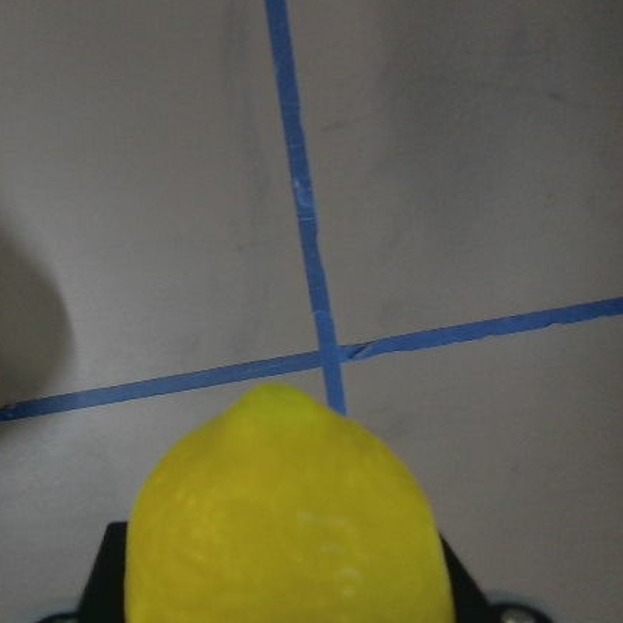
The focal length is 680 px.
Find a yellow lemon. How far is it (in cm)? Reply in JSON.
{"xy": [284, 537], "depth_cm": 11.6}
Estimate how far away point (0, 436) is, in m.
0.38
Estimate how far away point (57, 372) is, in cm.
37.1
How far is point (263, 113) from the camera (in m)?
0.33
